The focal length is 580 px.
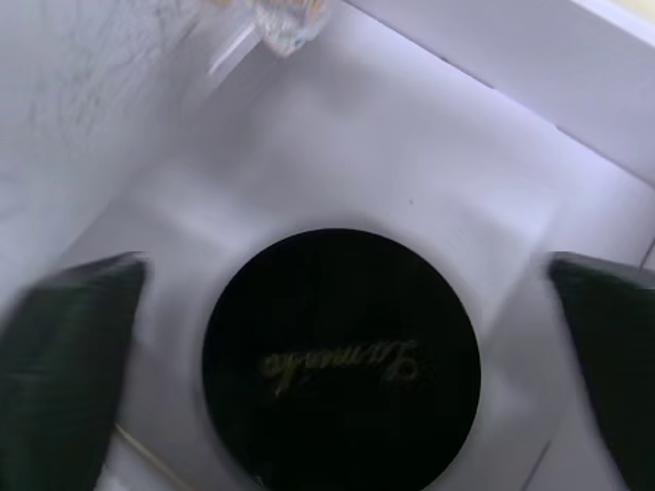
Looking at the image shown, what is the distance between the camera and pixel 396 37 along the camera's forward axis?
0.17 meters

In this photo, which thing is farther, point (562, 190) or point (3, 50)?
point (562, 190)

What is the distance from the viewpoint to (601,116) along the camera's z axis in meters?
0.15

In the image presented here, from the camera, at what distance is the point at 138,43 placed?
7.9cm

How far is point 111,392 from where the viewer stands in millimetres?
80

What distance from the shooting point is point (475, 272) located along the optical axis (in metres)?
0.14

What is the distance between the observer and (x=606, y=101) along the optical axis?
14.4 centimetres

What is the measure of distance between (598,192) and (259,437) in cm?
11.1

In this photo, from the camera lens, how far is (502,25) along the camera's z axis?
0.470 ft

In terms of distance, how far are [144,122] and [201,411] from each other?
0.06 m

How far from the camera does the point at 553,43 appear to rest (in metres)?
0.14

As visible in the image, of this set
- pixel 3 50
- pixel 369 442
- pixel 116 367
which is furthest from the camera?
pixel 369 442

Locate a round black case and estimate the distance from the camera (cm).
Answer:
(341, 368), 10.7 cm

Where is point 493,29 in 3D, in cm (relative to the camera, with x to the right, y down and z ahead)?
(4.2, -5.5, 14.6)

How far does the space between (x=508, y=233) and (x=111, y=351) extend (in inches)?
4.11

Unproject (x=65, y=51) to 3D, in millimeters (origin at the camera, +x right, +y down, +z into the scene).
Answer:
(-32, -24, 68)

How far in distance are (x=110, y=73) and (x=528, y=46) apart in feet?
0.35

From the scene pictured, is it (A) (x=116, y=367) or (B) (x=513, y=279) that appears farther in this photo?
(B) (x=513, y=279)
